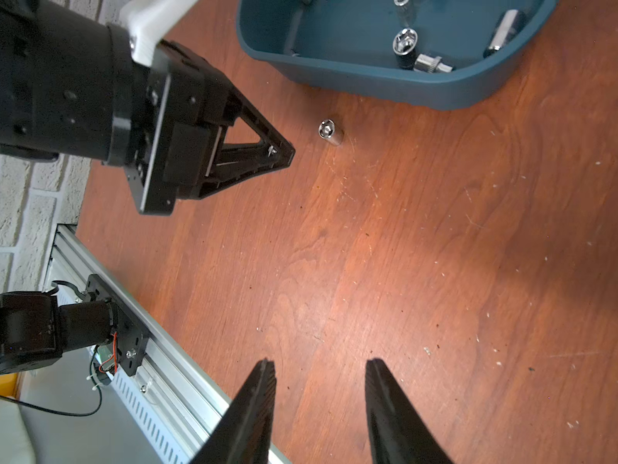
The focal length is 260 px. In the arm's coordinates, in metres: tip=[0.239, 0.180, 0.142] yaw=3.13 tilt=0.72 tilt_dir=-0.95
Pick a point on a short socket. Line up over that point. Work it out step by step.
Short socket: pixel (332, 134)
Going straight down, the gripper lands at: (400, 312)
Offset right in the picture ≈ -0.055 m
Offset up in the picture ≈ 0.143 m
Picture right, in the arm's axes = (cos(yaw), sin(yaw)) = (cos(3.13), sin(3.13)) = (-1.000, 0.012)
Picture up, in the arm's axes = (-sin(yaw), cos(yaw)) = (-0.012, -1.000)
Move = offset right × picture right + offset up × picture up = -0.055 × (-1.000, 0.012) + 0.143 × (-0.012, -1.000) = (0.053, -0.144) m
New position = tip + move = (0.239, 0.180) + (0.053, -0.144) = (0.292, 0.036) m
Length of the move = √(0.053² + (-0.144)²) = 0.153 m
Lined up to begin with (within 0.02 m)? 0.153 ≥ 0.02, so no
